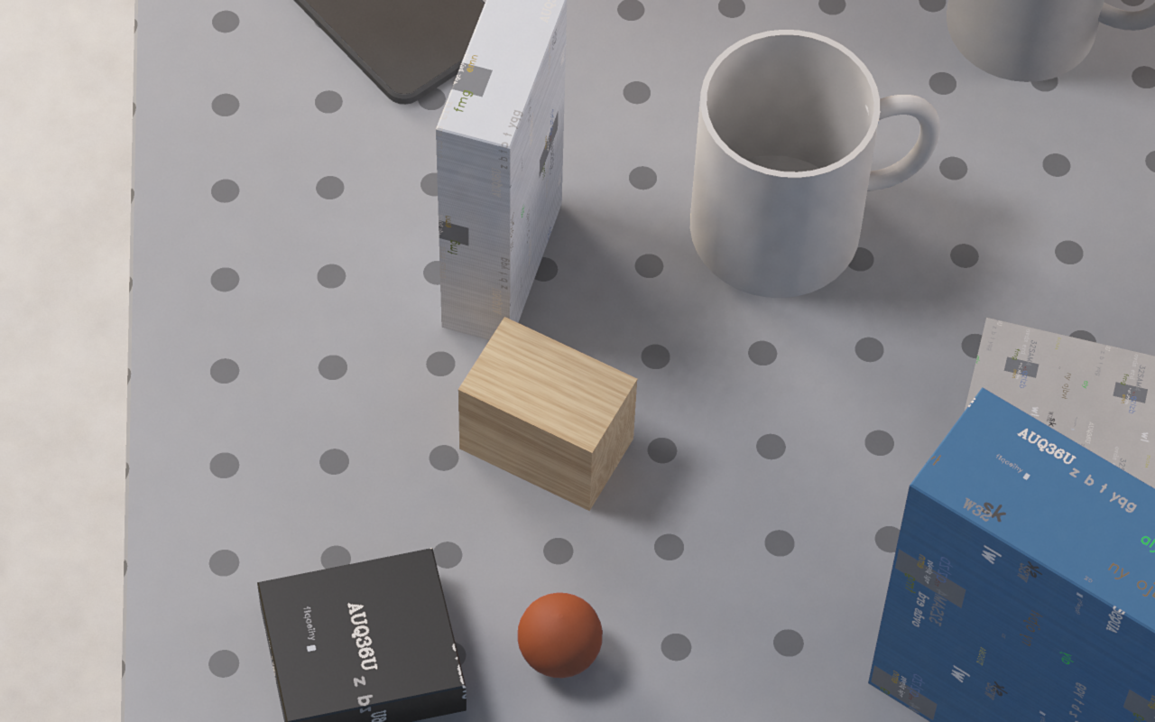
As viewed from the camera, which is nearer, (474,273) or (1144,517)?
(1144,517)

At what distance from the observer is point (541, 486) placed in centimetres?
167.6

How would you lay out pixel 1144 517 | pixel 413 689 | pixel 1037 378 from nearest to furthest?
pixel 1144 517 → pixel 413 689 → pixel 1037 378

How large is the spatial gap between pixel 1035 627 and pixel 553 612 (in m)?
0.24

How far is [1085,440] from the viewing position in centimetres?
168.3

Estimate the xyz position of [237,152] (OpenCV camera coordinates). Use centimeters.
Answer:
(-17.4, -10.7, 177.4)

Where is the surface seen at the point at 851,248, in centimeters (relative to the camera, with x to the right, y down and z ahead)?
(13.7, -5.6, 173.3)

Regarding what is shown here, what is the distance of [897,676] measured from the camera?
5.256 ft

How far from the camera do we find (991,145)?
1.78 meters

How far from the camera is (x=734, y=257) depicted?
1.72m

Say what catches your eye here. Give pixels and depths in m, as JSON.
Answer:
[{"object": "box", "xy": [364, 642], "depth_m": 1.604}, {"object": "ball", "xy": [559, 634], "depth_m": 1.595}]

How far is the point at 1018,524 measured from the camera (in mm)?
1451

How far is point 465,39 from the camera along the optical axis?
180.3 centimetres

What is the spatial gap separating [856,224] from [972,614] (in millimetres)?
274

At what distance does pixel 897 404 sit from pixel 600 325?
0.499 feet

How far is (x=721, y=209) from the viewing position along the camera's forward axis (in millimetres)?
1690

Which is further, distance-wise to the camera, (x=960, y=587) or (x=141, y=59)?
(x=141, y=59)

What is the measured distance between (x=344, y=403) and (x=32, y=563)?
1024mm
